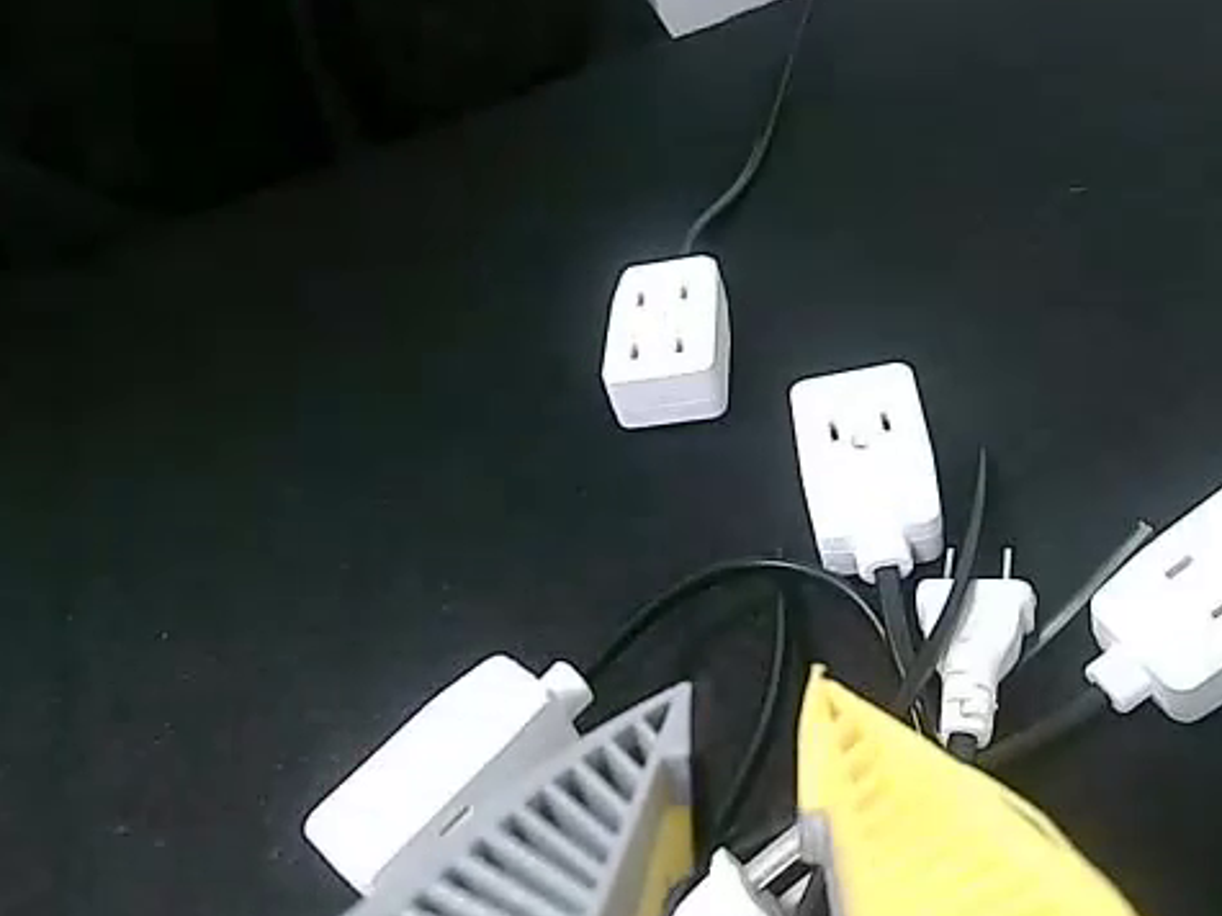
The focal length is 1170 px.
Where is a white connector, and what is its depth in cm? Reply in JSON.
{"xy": [857, 420], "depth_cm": 26.4}
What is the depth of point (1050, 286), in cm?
31.2
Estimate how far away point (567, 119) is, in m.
0.41
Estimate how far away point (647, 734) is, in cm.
11.4
